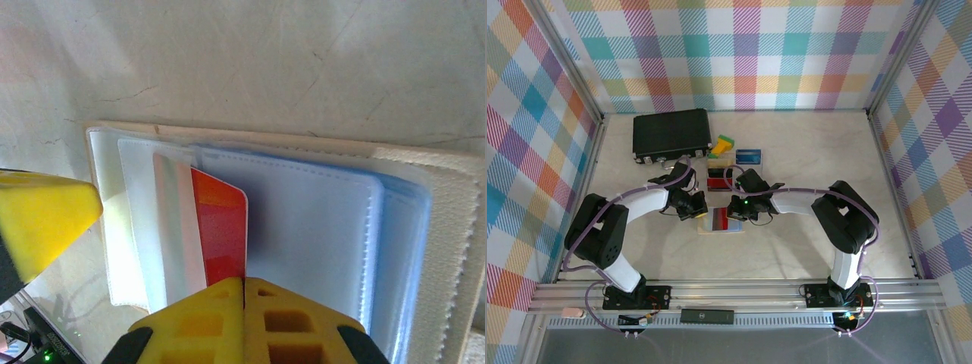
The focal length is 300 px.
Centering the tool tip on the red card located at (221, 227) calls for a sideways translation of 7 millimetres to the left.
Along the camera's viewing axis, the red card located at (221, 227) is 95 millimetres out.
